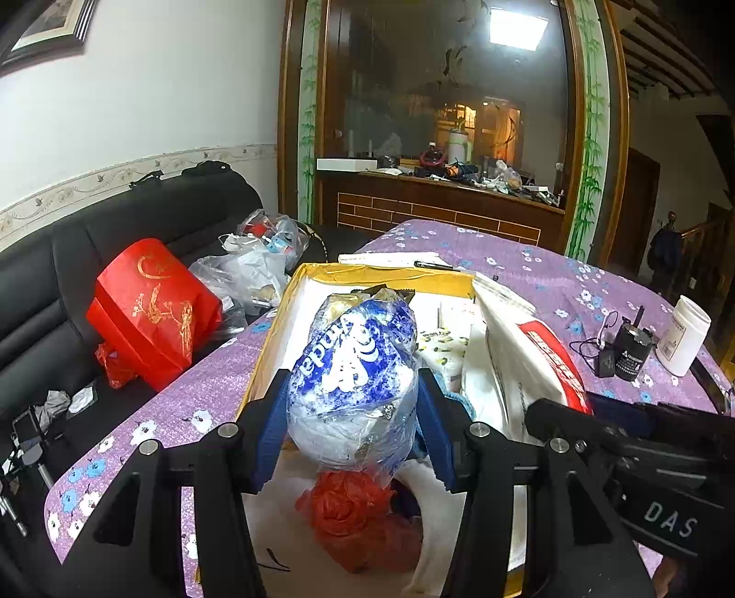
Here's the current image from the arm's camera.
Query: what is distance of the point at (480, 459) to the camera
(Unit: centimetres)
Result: I'd say 6cm.
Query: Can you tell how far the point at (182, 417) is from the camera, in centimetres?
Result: Its depth is about 17cm.
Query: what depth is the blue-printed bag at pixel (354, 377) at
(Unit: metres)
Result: The camera is 0.10m from the blue-printed bag at pixel (354, 377).
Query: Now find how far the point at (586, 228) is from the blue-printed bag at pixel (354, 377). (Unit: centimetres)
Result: About 152cm.
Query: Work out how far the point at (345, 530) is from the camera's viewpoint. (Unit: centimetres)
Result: 10cm, roughly.
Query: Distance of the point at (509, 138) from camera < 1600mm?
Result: Yes.
